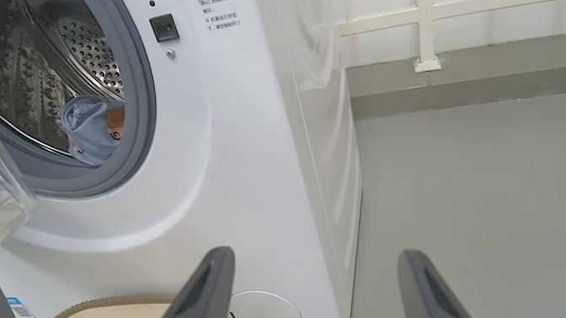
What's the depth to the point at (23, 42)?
0.687 meters
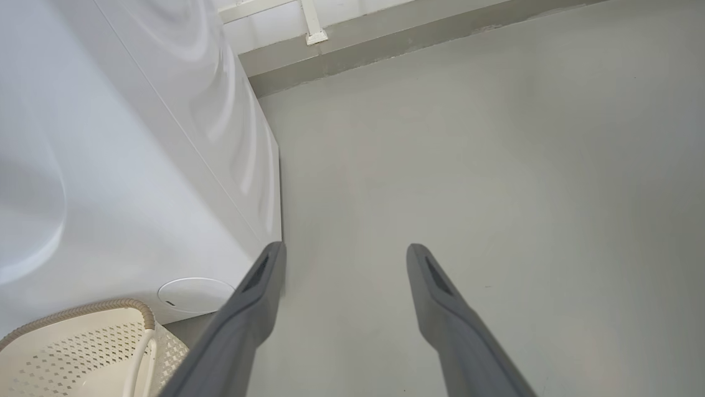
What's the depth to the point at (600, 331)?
0.341 meters
